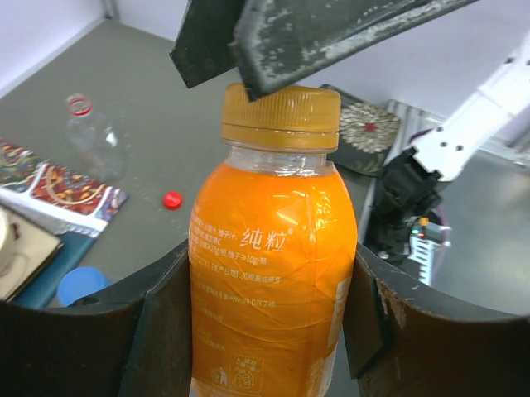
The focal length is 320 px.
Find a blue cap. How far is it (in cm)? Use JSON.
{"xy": [84, 281], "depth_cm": 23.8}
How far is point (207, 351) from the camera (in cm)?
10.8
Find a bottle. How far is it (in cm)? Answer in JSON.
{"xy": [273, 227], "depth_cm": 9.3}
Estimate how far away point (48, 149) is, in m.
0.553
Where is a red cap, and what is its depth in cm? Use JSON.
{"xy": [171, 198], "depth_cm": 52.2}
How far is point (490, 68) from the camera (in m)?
0.624
